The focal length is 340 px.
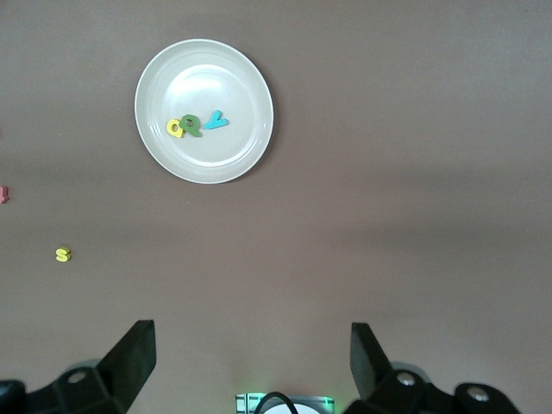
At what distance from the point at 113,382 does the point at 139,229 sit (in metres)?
0.484

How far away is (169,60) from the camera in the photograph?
46.0 cm

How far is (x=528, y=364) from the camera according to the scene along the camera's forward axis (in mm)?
604

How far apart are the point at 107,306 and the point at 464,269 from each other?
63.6cm

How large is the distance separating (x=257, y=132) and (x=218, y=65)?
0.346ft

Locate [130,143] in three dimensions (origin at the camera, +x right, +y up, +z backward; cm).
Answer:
(-22.9, 10.1, -51.6)

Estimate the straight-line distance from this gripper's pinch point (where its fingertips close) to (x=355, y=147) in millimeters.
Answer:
389

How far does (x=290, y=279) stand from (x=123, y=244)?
0.293m

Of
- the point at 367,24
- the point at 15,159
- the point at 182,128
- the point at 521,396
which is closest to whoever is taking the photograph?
the point at 367,24

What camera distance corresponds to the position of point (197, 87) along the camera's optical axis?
478mm

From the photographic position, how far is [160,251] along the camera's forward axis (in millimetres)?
574

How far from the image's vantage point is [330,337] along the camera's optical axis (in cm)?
61.0

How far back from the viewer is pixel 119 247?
1.887ft

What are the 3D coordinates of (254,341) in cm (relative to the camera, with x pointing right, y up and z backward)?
(-4.5, -25.0, -62.3)

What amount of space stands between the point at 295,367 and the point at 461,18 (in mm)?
629

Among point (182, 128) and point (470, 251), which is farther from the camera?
point (470, 251)

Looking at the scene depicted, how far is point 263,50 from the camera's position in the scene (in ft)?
1.522

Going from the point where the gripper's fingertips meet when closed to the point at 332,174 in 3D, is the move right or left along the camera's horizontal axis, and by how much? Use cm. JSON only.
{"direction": "right", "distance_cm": 9.4}

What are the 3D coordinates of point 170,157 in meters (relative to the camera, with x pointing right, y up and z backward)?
(-0.164, 0.077, -0.506)

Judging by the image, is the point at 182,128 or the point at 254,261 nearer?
the point at 182,128

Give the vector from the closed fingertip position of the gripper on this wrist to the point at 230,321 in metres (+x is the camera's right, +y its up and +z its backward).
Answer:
(-0.076, -0.147, -0.447)

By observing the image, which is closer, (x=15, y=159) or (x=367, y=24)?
(x=367, y=24)

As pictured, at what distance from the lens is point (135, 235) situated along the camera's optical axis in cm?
56.7

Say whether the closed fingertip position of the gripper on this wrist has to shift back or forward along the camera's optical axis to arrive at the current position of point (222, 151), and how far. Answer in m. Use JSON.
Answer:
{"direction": "forward", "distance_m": 0.343}

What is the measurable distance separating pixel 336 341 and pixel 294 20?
53.4 cm

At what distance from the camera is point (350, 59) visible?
462 millimetres

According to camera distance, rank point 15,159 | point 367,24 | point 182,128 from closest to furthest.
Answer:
1. point 367,24
2. point 182,128
3. point 15,159
